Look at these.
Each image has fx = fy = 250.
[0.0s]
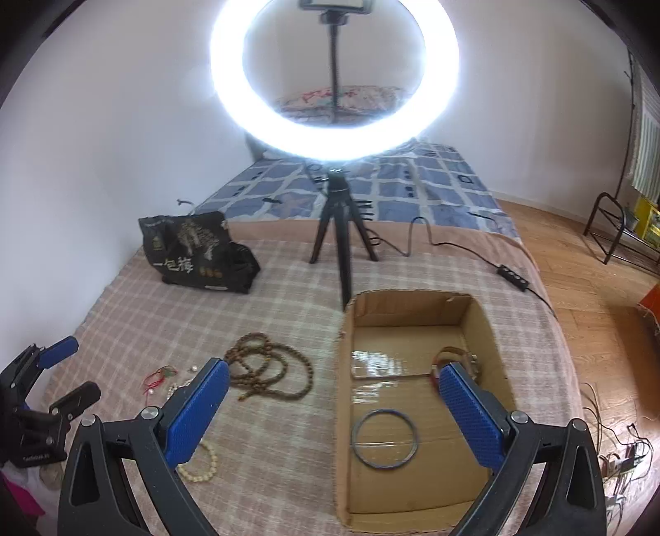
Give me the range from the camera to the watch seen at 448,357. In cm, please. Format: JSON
{"answer_cm": 29.1}

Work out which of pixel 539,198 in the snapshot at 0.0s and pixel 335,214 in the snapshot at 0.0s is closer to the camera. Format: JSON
{"answer": "pixel 335,214 in the snapshot at 0.0s"}

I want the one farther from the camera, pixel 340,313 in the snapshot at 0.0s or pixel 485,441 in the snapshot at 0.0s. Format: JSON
{"answer": "pixel 340,313 in the snapshot at 0.0s"}

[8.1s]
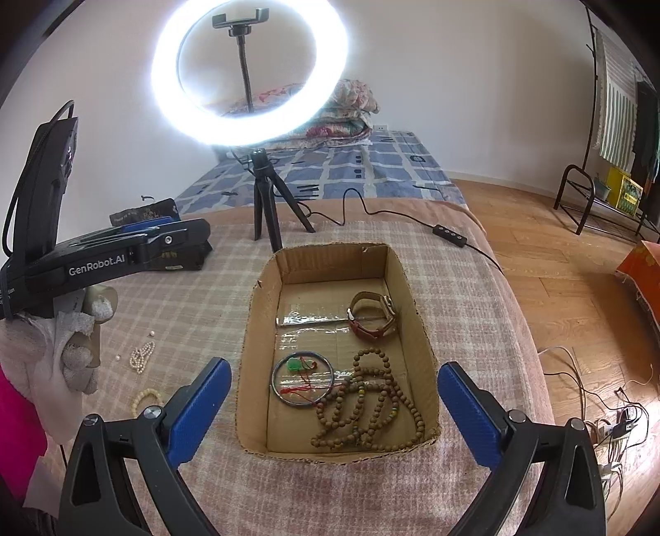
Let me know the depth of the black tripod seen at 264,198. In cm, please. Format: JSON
{"answer_cm": 37.0}

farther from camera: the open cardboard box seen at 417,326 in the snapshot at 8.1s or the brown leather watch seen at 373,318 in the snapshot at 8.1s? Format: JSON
{"answer": "brown leather watch"}

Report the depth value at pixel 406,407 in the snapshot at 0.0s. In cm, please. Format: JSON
{"answer_cm": 25.6}

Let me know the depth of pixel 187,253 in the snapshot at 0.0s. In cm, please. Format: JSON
{"answer_cm": 39.6}

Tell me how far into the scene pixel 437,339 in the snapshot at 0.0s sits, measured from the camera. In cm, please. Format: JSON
{"answer_cm": 31.5}

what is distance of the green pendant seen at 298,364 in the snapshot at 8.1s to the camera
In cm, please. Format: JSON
{"answer_cm": 28.1}

